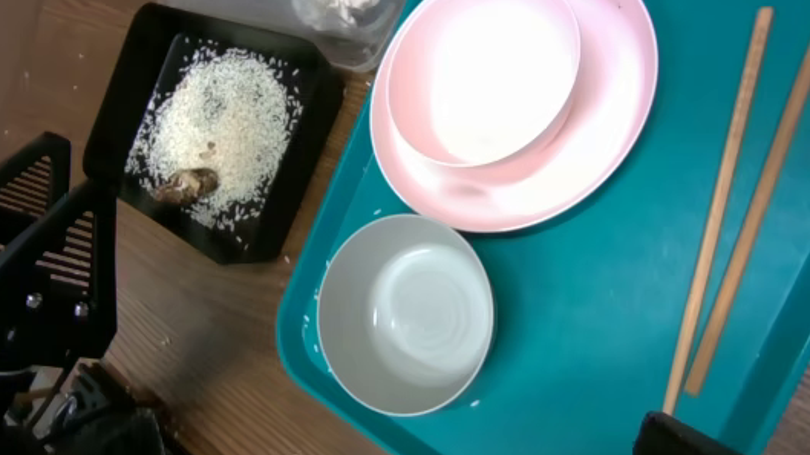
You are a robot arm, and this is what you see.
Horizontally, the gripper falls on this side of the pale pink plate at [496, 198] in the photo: left
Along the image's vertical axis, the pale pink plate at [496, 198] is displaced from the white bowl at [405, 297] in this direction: up.
